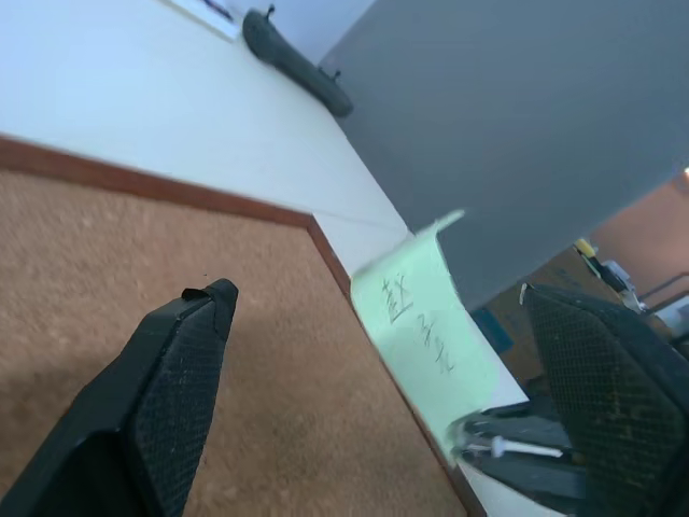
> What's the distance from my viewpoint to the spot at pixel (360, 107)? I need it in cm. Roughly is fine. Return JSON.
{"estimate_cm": 78}
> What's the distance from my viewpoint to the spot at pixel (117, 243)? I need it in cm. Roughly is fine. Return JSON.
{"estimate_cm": 18}
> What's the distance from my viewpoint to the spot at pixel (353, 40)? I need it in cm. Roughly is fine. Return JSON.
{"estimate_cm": 78}
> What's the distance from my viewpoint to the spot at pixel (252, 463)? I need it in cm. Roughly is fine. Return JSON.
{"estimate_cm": 16}
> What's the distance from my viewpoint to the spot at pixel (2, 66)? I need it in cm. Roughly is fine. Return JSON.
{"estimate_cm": 20}
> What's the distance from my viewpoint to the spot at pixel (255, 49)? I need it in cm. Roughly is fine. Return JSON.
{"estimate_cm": 56}
